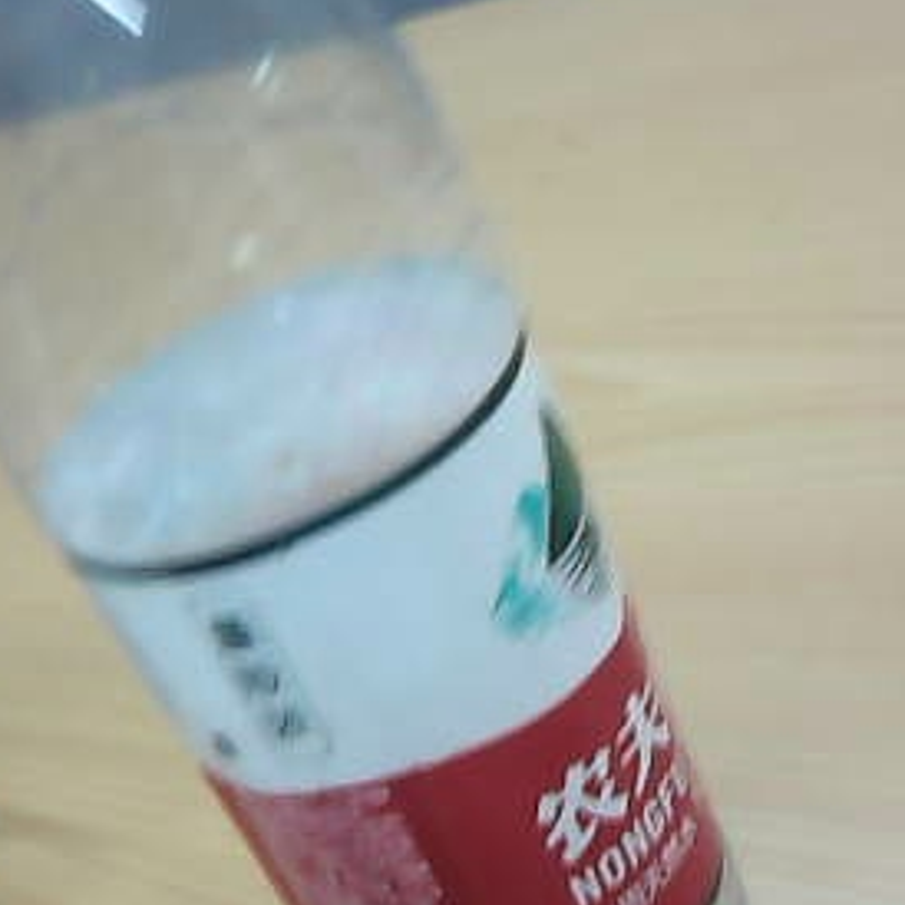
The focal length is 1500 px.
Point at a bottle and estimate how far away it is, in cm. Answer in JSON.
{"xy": [189, 232], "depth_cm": 14.8}
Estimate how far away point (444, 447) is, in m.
0.161
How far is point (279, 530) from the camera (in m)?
0.159
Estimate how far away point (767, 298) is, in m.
0.409
